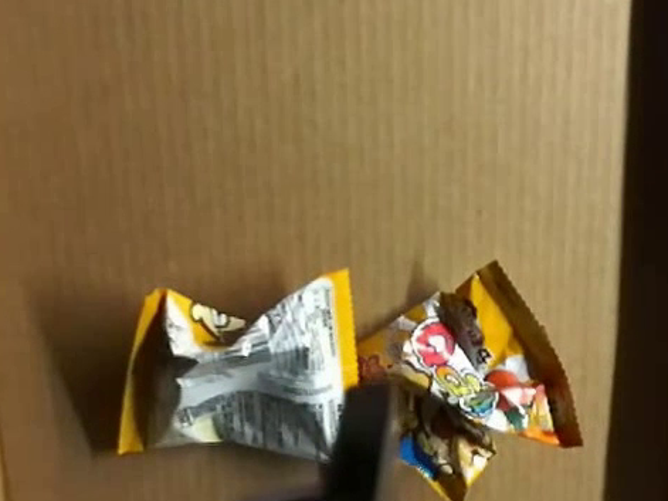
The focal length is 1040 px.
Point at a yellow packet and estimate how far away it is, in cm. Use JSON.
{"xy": [236, 379], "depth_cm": 45.4}
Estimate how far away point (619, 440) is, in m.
0.507
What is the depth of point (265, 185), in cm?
44.3
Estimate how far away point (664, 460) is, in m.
0.514
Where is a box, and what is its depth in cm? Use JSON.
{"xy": [298, 43], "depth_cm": 42.9}
